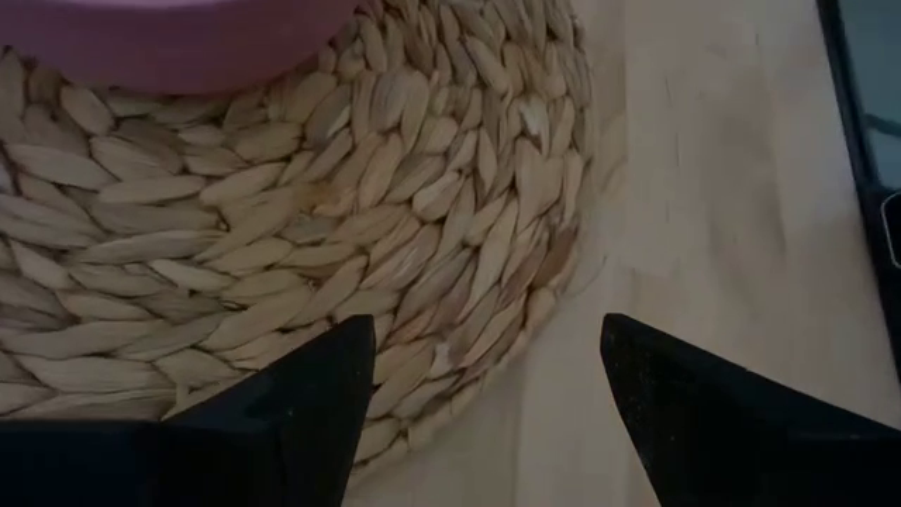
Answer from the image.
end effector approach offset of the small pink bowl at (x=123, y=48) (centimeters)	4.0
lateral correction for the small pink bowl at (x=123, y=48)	left
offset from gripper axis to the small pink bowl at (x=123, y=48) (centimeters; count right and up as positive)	[-10.2, 6.7]
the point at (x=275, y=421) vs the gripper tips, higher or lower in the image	lower
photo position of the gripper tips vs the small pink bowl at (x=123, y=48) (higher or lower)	lower
